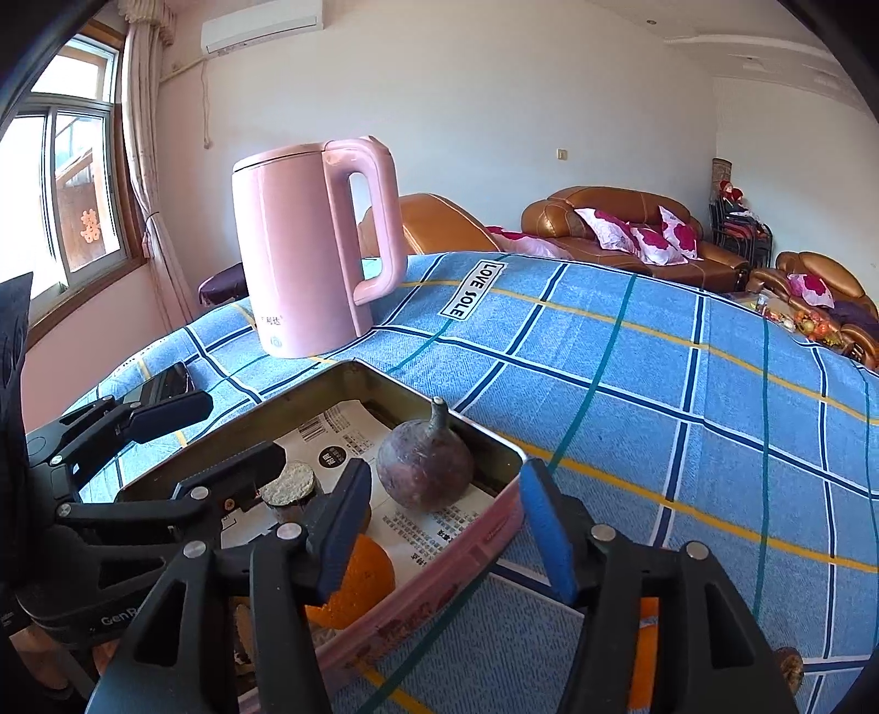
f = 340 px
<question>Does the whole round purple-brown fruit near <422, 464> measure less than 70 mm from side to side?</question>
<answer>Yes</answer>
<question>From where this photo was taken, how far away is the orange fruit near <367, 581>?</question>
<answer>111 mm</answer>
